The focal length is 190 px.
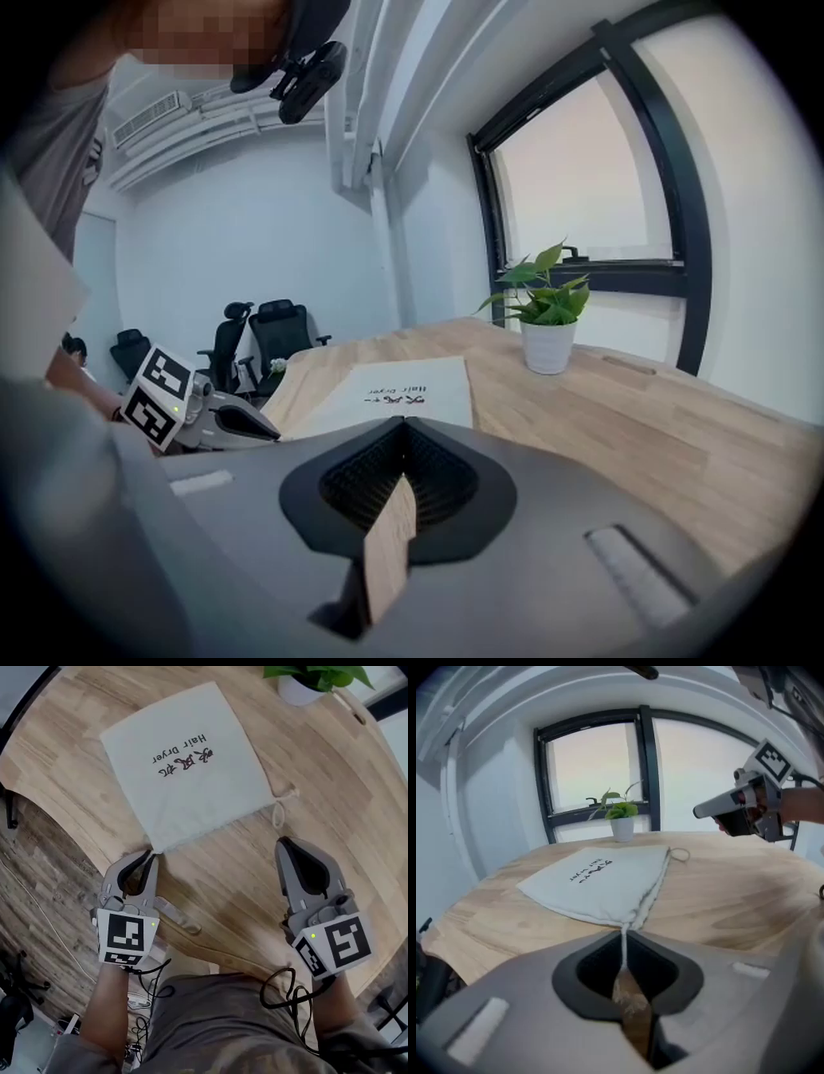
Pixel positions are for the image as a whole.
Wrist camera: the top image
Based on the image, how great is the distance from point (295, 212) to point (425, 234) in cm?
139.1

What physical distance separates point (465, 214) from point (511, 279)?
82.5 cm

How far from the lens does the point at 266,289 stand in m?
1.64

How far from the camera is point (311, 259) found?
5.670 feet

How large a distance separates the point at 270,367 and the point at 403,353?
57.53 inches

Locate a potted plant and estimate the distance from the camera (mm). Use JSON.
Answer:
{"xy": [547, 320], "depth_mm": 277}

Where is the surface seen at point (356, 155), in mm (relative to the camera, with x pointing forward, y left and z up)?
(1178, 393, 1302)

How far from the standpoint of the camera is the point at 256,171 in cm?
136.8

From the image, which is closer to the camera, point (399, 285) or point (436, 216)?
point (436, 216)

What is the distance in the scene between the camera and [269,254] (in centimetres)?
159.1

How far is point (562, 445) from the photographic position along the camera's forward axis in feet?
0.54

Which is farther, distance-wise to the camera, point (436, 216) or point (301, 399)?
point (436, 216)

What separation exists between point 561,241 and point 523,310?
650 mm

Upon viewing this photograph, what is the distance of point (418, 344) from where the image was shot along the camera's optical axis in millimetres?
598

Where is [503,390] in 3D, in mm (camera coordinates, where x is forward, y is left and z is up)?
(299, -157, -109)

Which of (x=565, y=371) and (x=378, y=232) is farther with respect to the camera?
(x=378, y=232)

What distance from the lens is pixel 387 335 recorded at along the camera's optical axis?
79.7 centimetres

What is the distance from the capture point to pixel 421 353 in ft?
1.71
